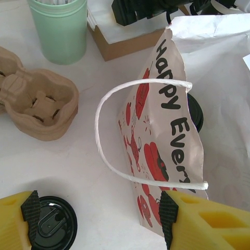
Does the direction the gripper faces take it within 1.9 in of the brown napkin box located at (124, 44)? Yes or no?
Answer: no
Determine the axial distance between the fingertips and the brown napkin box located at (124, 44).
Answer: ~40.2 cm
